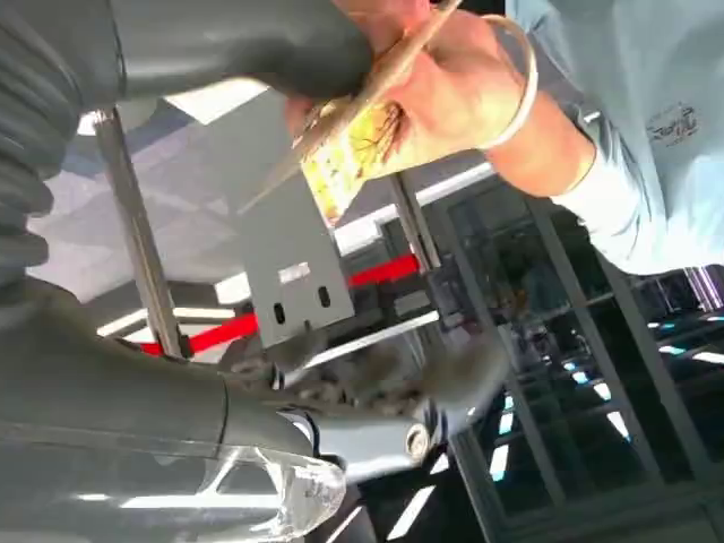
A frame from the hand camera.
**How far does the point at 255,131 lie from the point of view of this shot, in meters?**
1.186

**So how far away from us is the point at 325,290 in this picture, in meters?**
1.034

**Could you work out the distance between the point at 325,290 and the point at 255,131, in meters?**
0.443

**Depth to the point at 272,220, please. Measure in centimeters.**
110.9

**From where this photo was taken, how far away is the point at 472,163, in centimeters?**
332.8

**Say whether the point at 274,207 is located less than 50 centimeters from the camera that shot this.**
Nope

